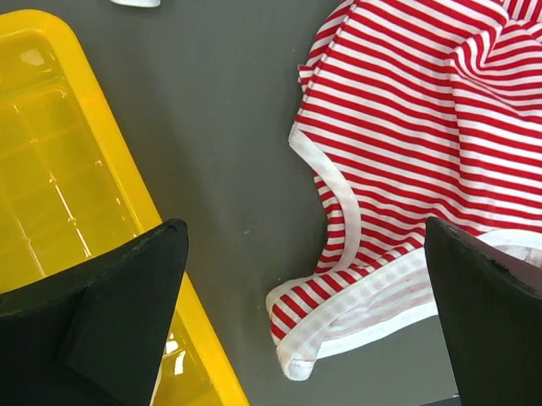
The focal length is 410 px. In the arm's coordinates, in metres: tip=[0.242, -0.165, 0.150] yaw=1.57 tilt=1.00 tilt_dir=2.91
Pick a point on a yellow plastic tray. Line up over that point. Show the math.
Yellow plastic tray: pixel (55, 195)
Where the gripper would land: (240, 221)
Error right in the picture ≈ -0.112 m
Error up in the picture ≈ 0.017 m
Picture right, in the arm's axes = (cos(yaw), sin(yaw)) = (cos(1.57), sin(1.57)) = (0.001, 1.000)
Picture up, in the arm's axes = (-sin(yaw), cos(yaw)) = (-1.000, 0.001)
Move = error right · picture right + error up · picture up = -0.112 · (0.001, 1.000) + 0.017 · (-1.000, 0.001) = (-0.017, -0.112) m
New position = tip + move = (0.242, -0.165) + (-0.017, -0.112) = (0.225, -0.277) m
Length of the move = √((-0.017)² + (-0.112)²) = 0.113 m
Already lined up (within 0.02 m)? 0.113 ≥ 0.02, so no
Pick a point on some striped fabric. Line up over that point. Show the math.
Striped fabric: pixel (461, 104)
Where the gripper would land: (240, 221)
Error right in the picture ≈ 0.128 m
Error up in the picture ≈ 0.074 m
Picture right, in the arm's axes = (cos(yaw), sin(yaw)) = (cos(1.57), sin(1.57)) = (0.001, 1.000)
Picture up, in the arm's axes = (-sin(yaw), cos(yaw)) = (-1.000, 0.001)
Move = error right · picture right + error up · picture up = 0.128 · (0.001, 1.000) + 0.074 · (-1.000, 0.001) = (-0.074, 0.128) m
New position = tip + move = (0.242, -0.165) + (-0.074, 0.128) = (0.168, -0.037) m
Length of the move = √((-0.074)² + 0.128²) = 0.148 m
Already lined up (within 0.02 m)? 0.148 ≥ 0.02, so no
